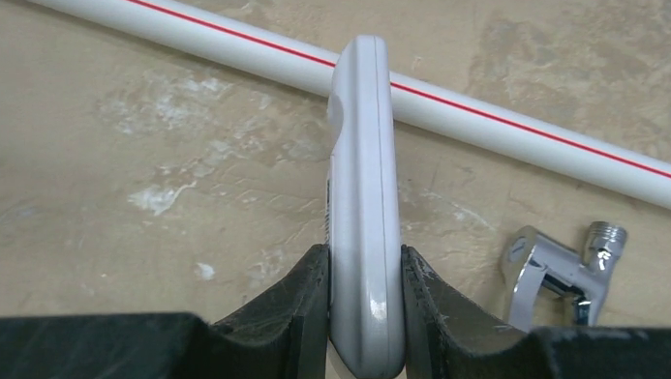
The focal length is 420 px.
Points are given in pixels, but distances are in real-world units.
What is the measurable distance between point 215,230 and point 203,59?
0.326 ft

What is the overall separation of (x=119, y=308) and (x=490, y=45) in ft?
0.845

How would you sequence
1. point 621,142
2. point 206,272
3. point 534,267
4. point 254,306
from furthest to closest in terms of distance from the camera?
point 621,142 → point 206,272 → point 534,267 → point 254,306

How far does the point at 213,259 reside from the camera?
227 mm

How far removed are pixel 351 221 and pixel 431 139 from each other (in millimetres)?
126

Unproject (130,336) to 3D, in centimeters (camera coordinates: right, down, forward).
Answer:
(-1.6, 1.2, 3.5)

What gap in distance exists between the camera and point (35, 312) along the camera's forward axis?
0.221 m

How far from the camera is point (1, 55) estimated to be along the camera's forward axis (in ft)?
0.802

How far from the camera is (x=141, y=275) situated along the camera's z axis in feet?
0.735

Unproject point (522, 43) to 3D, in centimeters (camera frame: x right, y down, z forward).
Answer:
(12.0, -9.3, 25.8)

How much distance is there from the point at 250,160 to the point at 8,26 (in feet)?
0.506

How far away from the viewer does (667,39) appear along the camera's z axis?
0.861 ft

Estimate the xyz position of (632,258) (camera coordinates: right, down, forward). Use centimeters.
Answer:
(17.5, 4.1, 23.2)

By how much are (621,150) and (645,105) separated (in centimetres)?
6.1

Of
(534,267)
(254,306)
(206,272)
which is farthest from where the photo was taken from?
(206,272)

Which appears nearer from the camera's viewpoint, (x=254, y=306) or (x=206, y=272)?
(x=254, y=306)

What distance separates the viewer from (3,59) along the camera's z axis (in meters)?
0.244

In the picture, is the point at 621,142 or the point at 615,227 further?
the point at 621,142

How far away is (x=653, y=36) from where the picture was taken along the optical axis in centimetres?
26.2

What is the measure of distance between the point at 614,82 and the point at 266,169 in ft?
0.742

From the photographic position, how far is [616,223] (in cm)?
23.6

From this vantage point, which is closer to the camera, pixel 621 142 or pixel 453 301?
pixel 453 301

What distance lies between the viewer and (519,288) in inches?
7.86
